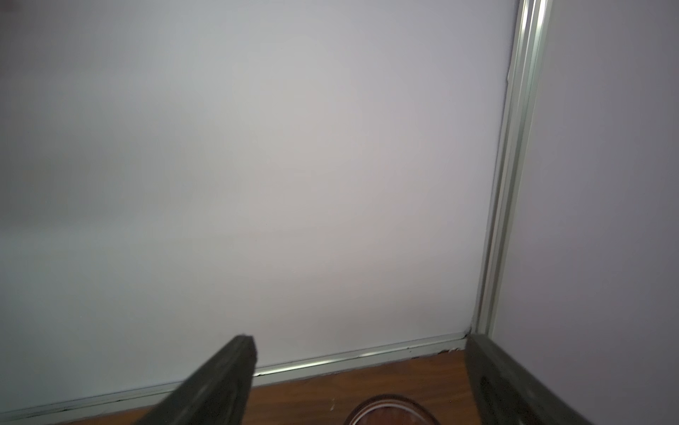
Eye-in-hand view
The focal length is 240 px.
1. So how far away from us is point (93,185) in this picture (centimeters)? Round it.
36 cm
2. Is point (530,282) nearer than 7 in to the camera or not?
no
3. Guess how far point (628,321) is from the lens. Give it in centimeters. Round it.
28 cm
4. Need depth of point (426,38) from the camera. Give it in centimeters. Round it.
36 cm
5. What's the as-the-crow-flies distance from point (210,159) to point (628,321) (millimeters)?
586 mm
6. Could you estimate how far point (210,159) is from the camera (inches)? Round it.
14 in
